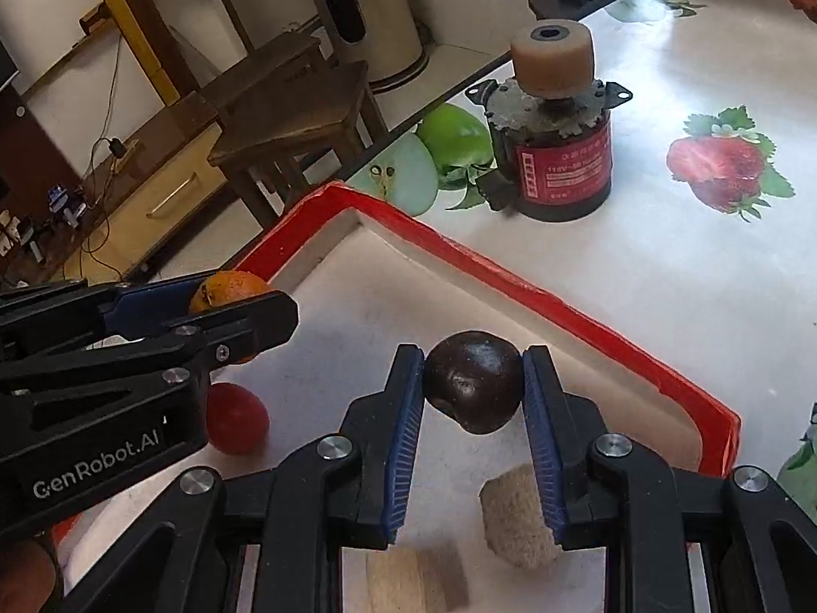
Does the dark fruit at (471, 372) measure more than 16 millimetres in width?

Yes

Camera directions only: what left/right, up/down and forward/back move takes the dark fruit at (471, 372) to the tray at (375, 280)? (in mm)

44 millimetres to the left / 15 millimetres up / 99 millimetres forward

